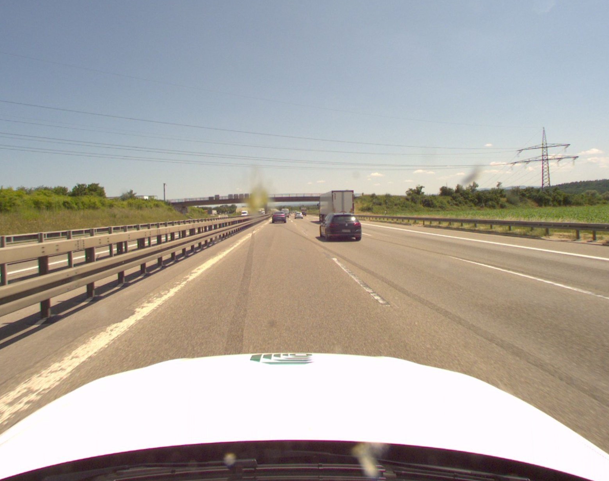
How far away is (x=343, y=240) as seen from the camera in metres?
17.8

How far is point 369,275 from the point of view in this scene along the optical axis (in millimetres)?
8997

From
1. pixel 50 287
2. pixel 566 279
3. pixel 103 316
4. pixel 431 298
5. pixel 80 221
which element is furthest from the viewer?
pixel 80 221

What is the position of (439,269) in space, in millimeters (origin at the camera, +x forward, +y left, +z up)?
(9828, -3301, -671)

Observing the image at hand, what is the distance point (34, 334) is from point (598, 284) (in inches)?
378

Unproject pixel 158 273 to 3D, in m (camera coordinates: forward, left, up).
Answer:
(9.59, 3.78, -0.82)

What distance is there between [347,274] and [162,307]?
447cm

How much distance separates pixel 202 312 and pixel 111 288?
3.16 meters

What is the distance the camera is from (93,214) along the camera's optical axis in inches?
2332

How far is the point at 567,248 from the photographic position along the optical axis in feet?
48.0

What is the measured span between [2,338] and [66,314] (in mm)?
1111

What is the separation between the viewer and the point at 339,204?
44502mm

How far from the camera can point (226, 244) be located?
17796mm

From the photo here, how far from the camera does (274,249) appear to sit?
15.4 meters

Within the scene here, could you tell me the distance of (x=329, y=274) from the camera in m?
9.14

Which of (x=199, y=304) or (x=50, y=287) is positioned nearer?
(x=50, y=287)

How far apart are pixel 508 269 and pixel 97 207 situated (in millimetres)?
69391

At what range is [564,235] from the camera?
1942 cm

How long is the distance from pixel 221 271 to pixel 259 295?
10.2ft

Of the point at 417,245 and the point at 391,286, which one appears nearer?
the point at 391,286

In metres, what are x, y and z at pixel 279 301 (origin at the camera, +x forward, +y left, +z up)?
(6.49, 0.46, -1.00)

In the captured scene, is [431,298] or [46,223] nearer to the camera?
[431,298]

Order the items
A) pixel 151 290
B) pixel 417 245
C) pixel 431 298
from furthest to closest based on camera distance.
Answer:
pixel 417 245, pixel 151 290, pixel 431 298
